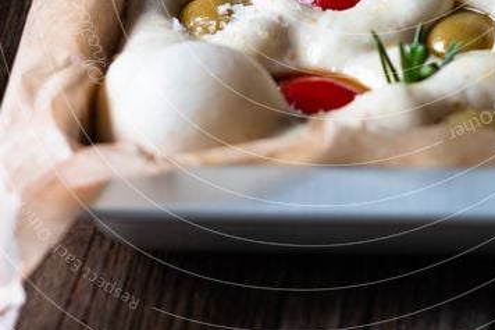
Would you say the white dough ball at pixel (189, 99) sits under 140 cm away from the camera?

yes

What depth would a depth sensor at the camera report for the point at (250, 176)? Round it.

60 cm

Guess how far the point at (113, 156) is from the lens. Round it.

60 cm

How far is the point at (438, 61) from where the picture was taken? Round it.

64 cm

The point at (250, 176) and the white dough ball at pixel (189, 99): distance? Round it.

3 cm

